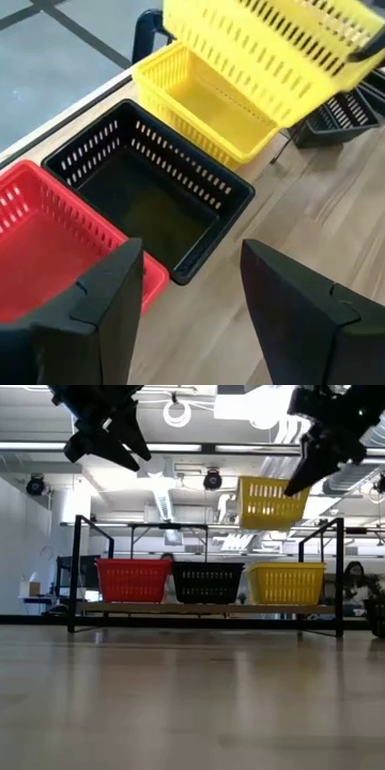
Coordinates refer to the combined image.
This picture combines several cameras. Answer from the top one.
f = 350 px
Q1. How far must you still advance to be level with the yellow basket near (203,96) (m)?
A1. 0.402

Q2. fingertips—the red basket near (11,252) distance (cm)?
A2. 27.4

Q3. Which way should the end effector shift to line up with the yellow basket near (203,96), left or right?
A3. right

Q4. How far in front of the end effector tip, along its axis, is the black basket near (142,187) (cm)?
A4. 28.4

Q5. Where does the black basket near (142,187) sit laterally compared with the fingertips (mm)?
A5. left by 40

